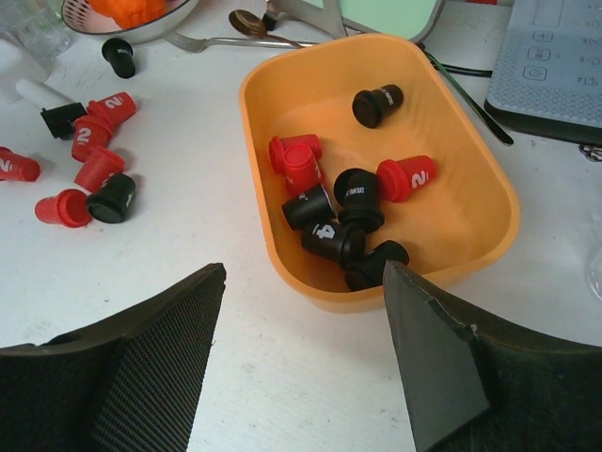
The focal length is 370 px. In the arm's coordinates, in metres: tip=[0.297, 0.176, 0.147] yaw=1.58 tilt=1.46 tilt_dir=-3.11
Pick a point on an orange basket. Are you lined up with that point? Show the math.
Orange basket: pixel (456, 225)
Where the gripper would land if lowered vertically: (325, 358)
Error right in the picture ≈ 0.109 m
Error up in the picture ≈ 0.098 m
Picture right, in the arm's axes = (cos(yaw), sin(yaw)) = (cos(1.58), sin(1.58)) = (-0.009, 1.000)
Picture up, in the arm's axes = (-sin(yaw), cos(yaw)) = (-1.000, -0.009)
Move = error right × picture right + error up × picture up = 0.109 × (-0.009, 1.000) + 0.098 × (-1.000, -0.009) = (-0.099, 0.108) m
Target = tip + move = (0.297, 0.176) + (-0.099, 0.108) = (0.198, 0.284) m
Length of the move = √((-0.099)² + 0.108²) = 0.147 m
Lined up (within 0.02 m)? 0.147 ≥ 0.02, so no
